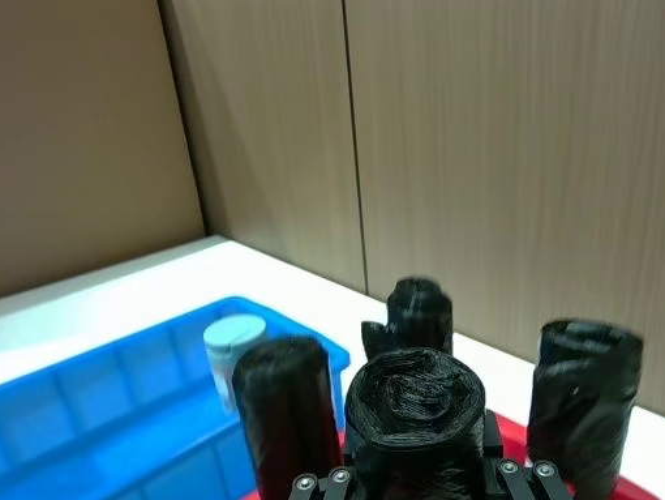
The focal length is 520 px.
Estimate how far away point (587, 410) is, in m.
0.221
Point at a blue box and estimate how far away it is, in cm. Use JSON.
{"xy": [120, 452], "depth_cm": 39.9}
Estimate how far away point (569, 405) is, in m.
0.221
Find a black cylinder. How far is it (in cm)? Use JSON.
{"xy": [413, 401], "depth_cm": 13.9}
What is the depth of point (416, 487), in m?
0.134
